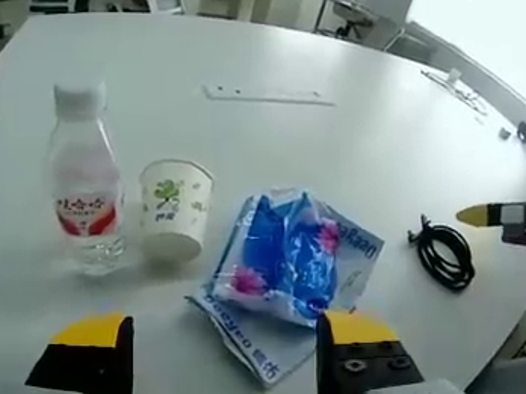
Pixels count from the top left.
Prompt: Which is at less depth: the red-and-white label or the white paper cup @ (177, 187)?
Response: red-and-white label

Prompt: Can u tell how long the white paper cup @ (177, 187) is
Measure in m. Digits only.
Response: 0.093

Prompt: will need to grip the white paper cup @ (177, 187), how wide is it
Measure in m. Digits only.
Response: 0.059

